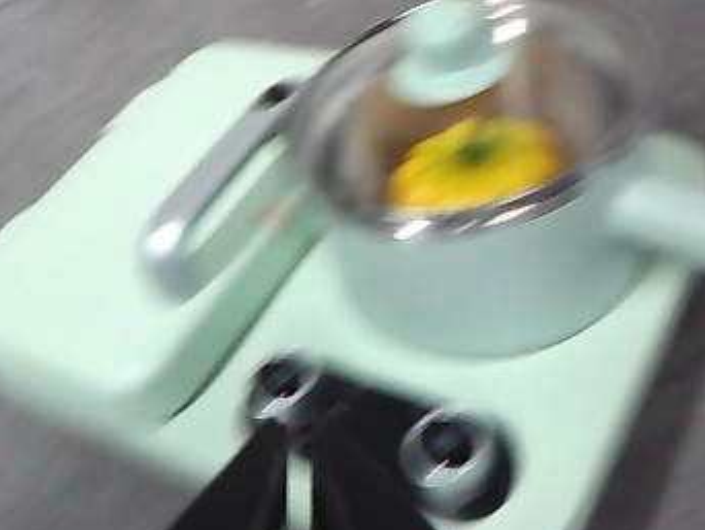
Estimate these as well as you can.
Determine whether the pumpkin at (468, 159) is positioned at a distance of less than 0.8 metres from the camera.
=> yes
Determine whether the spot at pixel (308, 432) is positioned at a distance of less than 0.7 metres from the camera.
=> yes
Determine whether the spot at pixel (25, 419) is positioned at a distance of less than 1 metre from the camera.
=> yes
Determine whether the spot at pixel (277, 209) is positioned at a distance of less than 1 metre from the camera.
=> yes
